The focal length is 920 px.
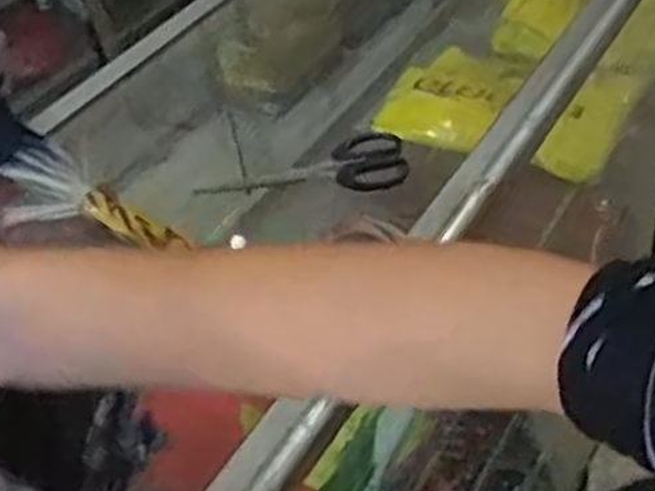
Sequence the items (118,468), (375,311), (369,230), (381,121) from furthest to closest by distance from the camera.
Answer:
1. (381,121)
2. (369,230)
3. (118,468)
4. (375,311)

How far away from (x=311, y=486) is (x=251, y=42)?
7.664 feet

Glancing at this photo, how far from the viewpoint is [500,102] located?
3.495ft

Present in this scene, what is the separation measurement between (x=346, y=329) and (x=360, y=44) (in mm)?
2439

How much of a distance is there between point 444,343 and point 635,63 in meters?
0.878

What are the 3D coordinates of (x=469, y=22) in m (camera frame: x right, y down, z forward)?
(0.202, -0.318, 1.291)

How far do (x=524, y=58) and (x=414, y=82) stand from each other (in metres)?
0.170

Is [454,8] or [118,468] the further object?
[454,8]

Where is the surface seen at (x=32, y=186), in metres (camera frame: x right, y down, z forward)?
(-0.207, -0.042, 0.680)

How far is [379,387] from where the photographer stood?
0.358 metres

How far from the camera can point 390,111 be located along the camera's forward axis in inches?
42.91

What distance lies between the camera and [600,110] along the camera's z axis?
3.634 ft

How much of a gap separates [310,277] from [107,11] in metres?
2.289

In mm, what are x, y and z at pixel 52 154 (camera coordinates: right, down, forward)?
(-197, -66, 691)

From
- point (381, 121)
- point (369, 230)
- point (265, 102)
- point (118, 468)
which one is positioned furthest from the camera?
point (265, 102)

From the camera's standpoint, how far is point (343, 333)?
34.1cm

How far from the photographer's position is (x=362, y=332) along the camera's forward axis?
13.39 inches

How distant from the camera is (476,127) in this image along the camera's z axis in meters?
1.040

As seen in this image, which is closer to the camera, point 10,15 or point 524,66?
point 524,66

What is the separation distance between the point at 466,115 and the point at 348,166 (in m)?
0.416

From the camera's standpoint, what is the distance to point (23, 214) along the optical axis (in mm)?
684

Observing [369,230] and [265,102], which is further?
[265,102]

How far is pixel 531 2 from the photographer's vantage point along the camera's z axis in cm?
118.6
